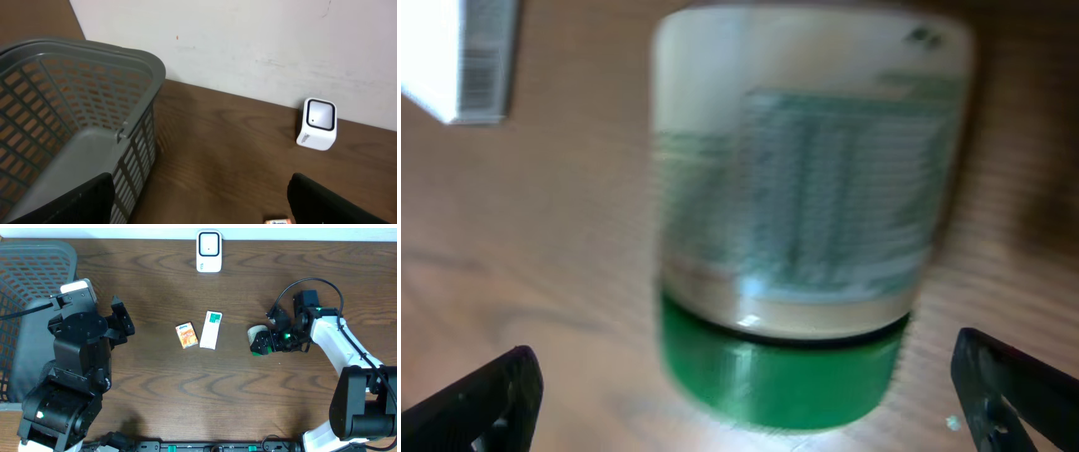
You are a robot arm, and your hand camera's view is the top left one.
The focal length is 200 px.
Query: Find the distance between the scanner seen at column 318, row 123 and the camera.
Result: 0.535 m
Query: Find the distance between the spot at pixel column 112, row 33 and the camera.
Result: 0.657 m
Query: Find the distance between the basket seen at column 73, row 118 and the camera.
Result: 0.520 m
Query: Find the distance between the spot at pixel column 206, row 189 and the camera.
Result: 0.478 m
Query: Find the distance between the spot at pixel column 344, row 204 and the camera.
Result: 0.063 m
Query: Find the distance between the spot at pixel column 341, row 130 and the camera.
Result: 0.610 m
